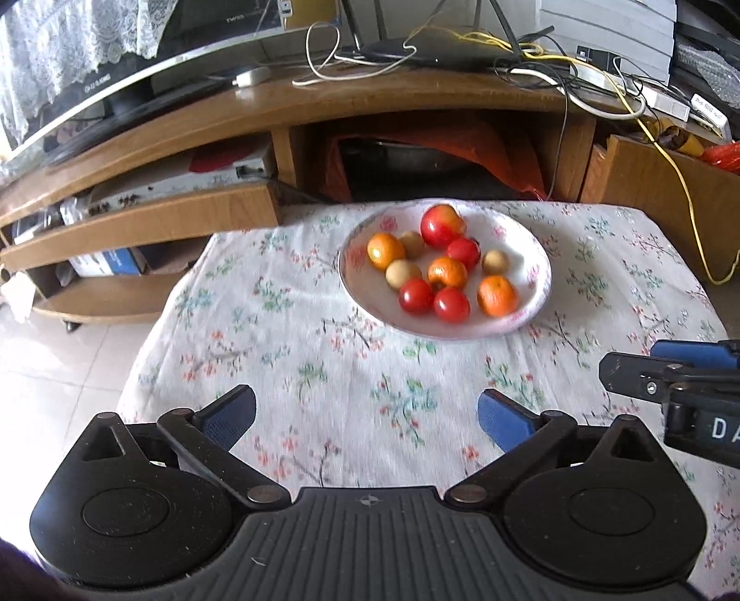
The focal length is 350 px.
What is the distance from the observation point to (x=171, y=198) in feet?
1.19

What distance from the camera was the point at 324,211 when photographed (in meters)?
0.40

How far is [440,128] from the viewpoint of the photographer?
0.42 m

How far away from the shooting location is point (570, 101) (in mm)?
305

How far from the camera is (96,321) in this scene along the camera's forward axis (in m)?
0.52

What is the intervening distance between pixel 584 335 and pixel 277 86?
47.2 centimetres

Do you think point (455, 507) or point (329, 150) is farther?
point (329, 150)

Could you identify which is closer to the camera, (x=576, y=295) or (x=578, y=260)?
(x=576, y=295)

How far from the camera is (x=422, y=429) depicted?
22.3 cm

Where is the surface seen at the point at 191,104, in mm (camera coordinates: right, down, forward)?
(-284, -331, 426)

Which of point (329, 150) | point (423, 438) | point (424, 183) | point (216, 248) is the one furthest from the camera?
point (424, 183)

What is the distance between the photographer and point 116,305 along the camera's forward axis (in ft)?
1.75

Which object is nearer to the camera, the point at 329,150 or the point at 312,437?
the point at 312,437

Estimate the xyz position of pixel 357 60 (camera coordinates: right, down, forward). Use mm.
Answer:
(-17, -356, 395)

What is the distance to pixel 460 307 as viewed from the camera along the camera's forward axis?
256mm

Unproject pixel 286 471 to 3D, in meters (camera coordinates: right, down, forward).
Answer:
(-0.054, 0.105, 0.205)

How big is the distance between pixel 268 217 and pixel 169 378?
213 mm

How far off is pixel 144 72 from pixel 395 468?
2.272 ft

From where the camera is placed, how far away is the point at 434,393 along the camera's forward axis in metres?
0.24

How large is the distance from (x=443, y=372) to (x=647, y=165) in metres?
0.40

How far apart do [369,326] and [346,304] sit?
0.03 meters

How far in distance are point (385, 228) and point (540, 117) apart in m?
0.42

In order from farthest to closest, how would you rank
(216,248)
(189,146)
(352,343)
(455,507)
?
(216,248)
(189,146)
(352,343)
(455,507)
